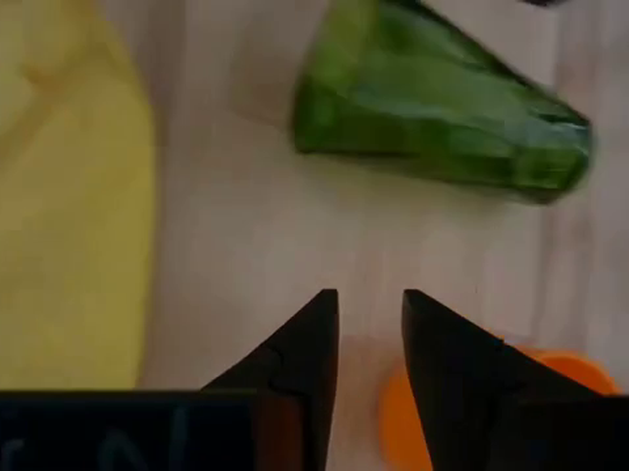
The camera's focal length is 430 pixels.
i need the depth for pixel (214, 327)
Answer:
approx. 21.1 cm
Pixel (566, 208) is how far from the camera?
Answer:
approx. 29.9 cm
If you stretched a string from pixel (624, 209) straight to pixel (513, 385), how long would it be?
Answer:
approx. 34.2 cm
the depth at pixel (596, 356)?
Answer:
approx. 28.6 cm
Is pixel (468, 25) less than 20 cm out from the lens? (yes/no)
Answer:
no
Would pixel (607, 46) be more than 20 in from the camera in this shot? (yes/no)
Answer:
no
